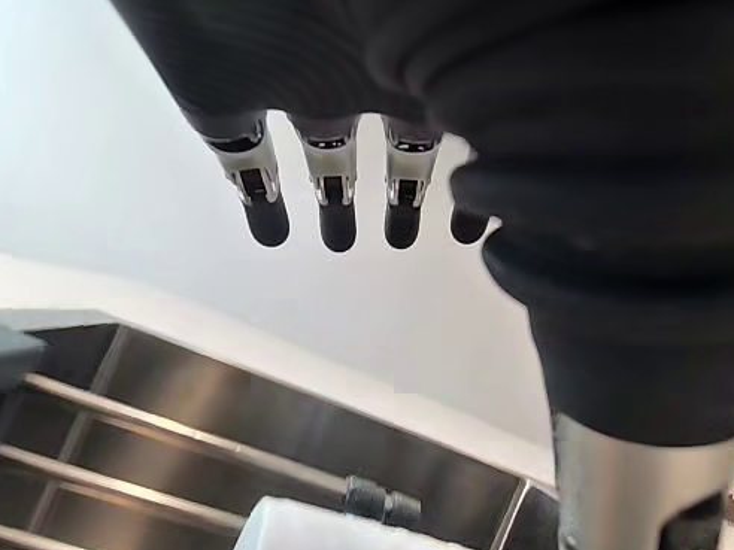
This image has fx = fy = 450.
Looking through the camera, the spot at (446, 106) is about 2.4 inches away.
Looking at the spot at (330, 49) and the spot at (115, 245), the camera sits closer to the spot at (330, 49).
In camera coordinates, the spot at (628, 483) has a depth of 2.5 inches.
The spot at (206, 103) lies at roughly 3.7 inches from the camera.
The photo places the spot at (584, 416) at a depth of 2.5 inches.
